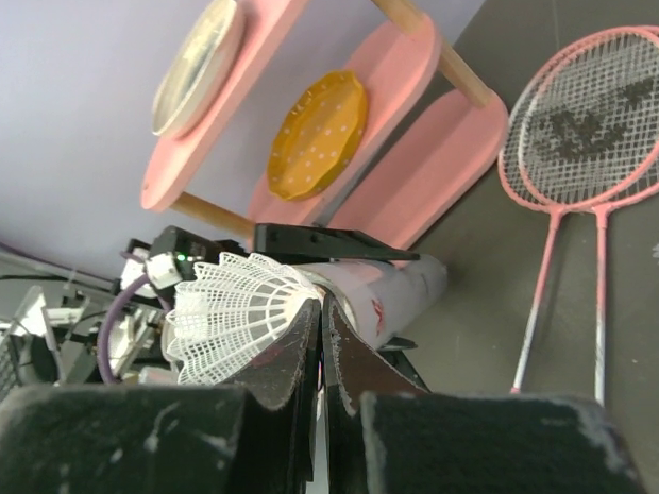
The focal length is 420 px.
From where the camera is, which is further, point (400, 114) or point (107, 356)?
point (400, 114)

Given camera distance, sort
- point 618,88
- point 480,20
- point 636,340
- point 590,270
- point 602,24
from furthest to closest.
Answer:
point 480,20 > point 602,24 > point 618,88 > point 590,270 > point 636,340

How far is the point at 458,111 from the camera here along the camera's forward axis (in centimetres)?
63.7

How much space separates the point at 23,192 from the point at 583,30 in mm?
872

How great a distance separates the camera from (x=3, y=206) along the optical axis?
67.5cm

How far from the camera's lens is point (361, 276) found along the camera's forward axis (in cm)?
25.1

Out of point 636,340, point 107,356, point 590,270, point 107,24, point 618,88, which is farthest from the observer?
point 107,24

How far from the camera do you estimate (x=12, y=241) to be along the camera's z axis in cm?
70.9

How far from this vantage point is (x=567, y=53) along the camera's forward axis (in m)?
0.553

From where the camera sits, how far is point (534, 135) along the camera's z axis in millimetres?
547

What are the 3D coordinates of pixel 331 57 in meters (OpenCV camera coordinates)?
(0.003, -0.335, 0.737)

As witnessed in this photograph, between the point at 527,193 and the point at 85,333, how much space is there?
0.833 m

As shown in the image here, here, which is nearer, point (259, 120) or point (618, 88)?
point (618, 88)

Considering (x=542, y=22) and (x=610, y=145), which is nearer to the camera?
(x=610, y=145)

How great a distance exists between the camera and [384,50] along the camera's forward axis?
0.542m

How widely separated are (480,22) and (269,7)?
1.530 feet

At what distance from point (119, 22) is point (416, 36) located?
0.425 meters

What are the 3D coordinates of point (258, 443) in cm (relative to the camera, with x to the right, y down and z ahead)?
(-0.6, 1.7, 3.7)

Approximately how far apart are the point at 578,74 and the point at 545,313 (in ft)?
1.032

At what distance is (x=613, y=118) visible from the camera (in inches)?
18.59

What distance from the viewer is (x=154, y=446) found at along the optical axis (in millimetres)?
31

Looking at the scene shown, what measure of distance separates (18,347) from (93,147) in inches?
13.82

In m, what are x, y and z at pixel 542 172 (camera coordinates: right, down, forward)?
(0.268, -0.094, 0.519)
